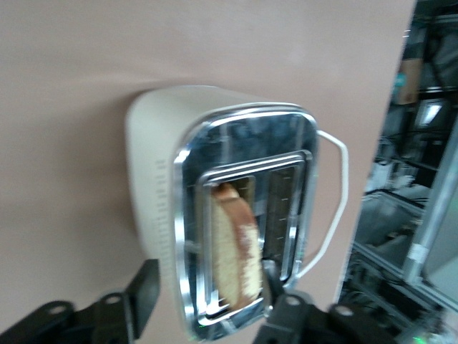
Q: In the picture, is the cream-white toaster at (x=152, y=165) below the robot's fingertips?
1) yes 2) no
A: 2)
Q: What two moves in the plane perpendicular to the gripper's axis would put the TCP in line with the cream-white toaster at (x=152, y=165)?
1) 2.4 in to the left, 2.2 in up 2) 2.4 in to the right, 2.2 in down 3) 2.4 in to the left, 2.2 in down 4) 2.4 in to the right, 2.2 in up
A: 1)
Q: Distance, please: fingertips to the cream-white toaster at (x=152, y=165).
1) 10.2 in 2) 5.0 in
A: 2)
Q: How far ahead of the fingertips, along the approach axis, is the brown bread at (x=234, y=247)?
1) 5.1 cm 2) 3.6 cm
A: 1)
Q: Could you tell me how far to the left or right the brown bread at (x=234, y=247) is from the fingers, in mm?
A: 14 mm to the right
